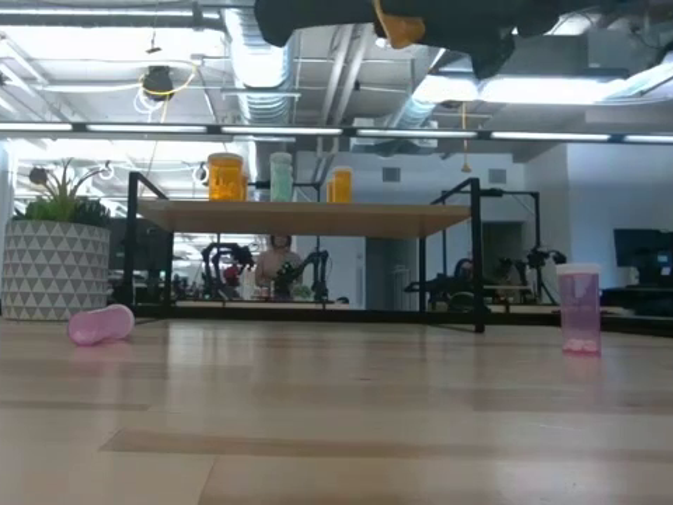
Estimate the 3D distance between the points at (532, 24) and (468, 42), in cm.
3.9
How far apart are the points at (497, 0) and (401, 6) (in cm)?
5.1
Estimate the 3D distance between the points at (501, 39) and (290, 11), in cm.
15.5
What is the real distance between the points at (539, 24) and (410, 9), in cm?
8.6
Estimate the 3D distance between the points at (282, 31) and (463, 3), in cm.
15.2
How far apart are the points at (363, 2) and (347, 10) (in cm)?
1.3
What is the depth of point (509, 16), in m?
0.298
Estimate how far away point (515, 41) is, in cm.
32.6
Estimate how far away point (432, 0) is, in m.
0.261
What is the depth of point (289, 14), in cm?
34.2
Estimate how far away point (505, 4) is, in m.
0.249
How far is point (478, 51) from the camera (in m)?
0.307
